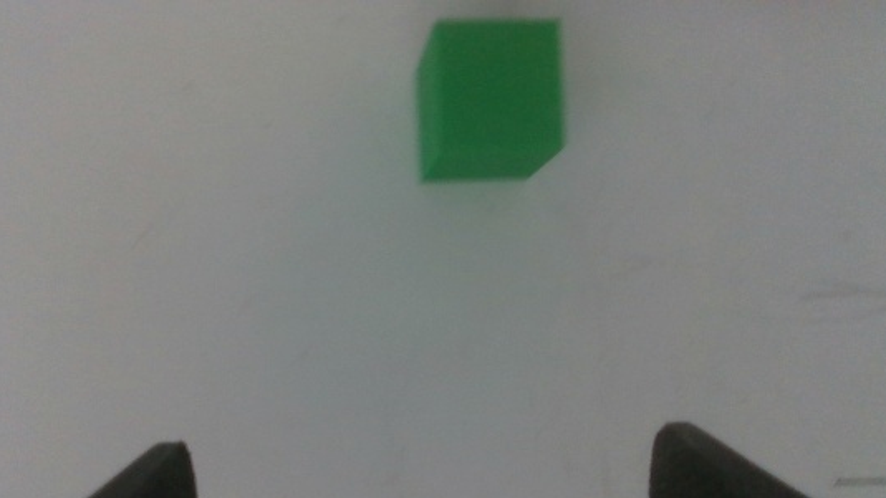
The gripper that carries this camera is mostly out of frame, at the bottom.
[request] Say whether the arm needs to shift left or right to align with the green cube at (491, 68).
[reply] Right, I think.
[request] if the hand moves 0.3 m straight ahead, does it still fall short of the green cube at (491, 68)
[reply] no
